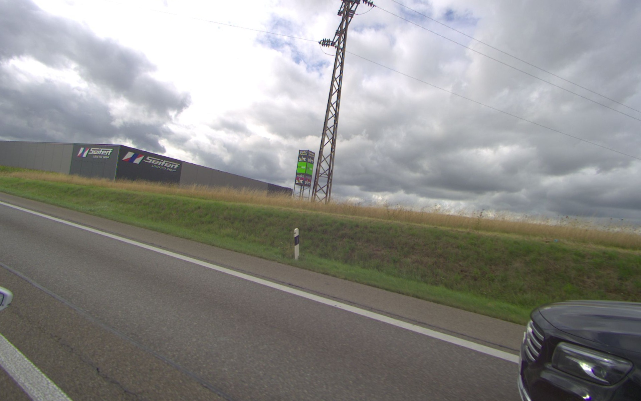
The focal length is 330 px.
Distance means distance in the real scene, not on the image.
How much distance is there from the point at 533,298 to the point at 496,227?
4.70m

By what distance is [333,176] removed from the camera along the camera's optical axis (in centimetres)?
2080

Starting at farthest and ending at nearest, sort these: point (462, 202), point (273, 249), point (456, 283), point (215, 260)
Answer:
point (462, 202) → point (273, 249) → point (456, 283) → point (215, 260)

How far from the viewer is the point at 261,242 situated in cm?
1228

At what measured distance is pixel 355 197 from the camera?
17176 millimetres

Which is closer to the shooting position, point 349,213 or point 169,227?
point 169,227

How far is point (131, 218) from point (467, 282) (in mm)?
14424

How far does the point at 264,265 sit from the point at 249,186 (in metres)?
14.5

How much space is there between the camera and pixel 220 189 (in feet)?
72.9

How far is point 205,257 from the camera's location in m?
8.06

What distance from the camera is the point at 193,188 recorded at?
24.7 m

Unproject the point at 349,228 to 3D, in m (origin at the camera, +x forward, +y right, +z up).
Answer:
(12.11, 1.01, -0.65)

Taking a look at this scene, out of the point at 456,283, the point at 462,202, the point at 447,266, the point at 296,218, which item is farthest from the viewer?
the point at 462,202

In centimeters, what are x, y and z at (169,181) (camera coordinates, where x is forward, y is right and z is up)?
(2217, -1024, 182)

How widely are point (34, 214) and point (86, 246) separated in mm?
6663

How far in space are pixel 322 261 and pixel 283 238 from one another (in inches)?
116

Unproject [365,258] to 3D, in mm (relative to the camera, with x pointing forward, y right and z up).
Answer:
(10412, 1366, -1477)

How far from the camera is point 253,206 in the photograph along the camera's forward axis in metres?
16.0

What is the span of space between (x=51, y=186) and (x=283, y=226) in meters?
22.1

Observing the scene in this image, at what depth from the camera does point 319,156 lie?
21393 millimetres

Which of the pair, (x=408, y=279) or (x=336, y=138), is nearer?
(x=408, y=279)

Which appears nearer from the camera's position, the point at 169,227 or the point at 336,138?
the point at 169,227

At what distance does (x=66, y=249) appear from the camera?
22.6ft
